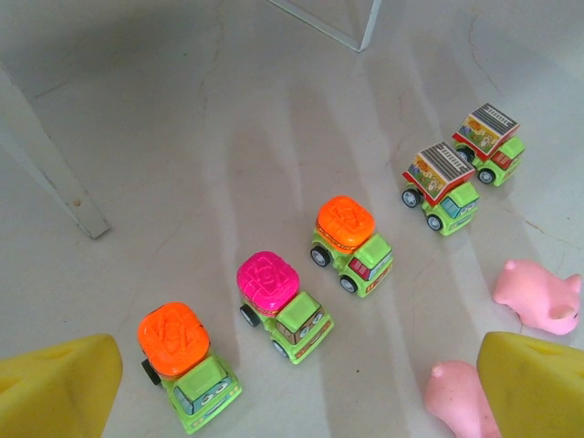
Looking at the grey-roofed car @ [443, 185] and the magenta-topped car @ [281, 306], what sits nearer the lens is the magenta-topped car.
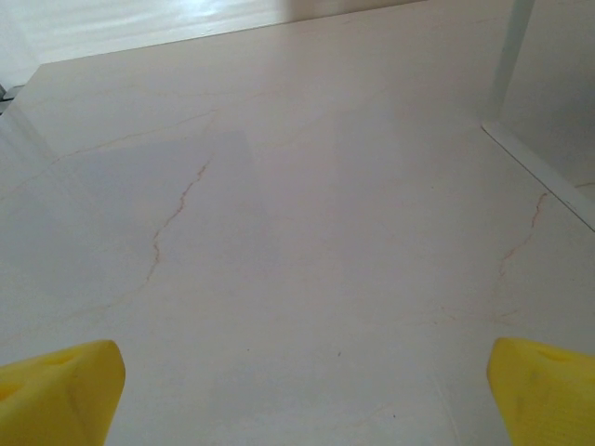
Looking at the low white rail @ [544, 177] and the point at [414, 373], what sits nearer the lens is the point at [414, 373].
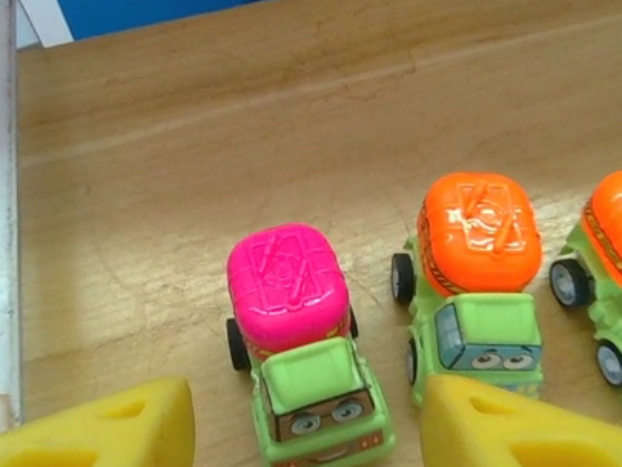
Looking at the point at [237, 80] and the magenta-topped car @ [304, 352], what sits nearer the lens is the magenta-topped car @ [304, 352].
